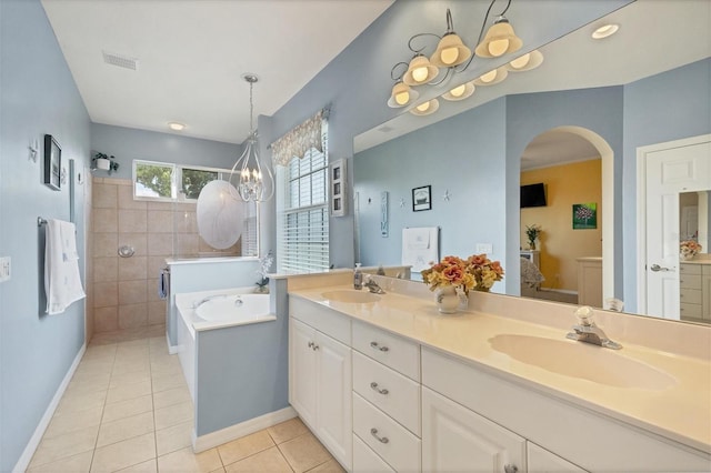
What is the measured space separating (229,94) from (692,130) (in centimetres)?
358

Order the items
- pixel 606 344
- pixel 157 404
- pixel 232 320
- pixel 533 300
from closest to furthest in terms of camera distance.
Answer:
pixel 606 344 → pixel 533 300 → pixel 232 320 → pixel 157 404

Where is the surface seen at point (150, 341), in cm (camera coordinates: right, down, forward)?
(-250, 128, 386)

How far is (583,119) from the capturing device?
1.25 m

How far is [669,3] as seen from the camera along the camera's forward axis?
1.02m

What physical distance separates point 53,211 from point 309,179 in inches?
80.3

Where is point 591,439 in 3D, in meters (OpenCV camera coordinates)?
(0.53, 0.45, 0.70)

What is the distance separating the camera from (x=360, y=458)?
1446 mm

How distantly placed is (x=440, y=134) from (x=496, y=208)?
0.55 meters

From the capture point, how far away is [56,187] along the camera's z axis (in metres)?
2.29

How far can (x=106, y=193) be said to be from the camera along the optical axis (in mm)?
4172

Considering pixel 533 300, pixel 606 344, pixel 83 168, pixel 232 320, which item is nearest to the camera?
pixel 606 344

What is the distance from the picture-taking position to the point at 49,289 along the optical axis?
6.80ft

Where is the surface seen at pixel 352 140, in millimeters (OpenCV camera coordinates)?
(-22, -751, 2469)

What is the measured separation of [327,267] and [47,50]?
8.31 ft

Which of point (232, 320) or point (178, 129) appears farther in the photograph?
point (178, 129)

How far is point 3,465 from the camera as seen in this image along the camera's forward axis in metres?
1.46

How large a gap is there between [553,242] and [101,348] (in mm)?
4548

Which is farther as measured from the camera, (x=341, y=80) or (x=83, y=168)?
(x=83, y=168)

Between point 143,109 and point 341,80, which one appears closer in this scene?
point 341,80

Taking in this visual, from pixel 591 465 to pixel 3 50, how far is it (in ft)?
8.87

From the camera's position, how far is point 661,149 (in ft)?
3.45

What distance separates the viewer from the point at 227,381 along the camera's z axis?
1.92 metres
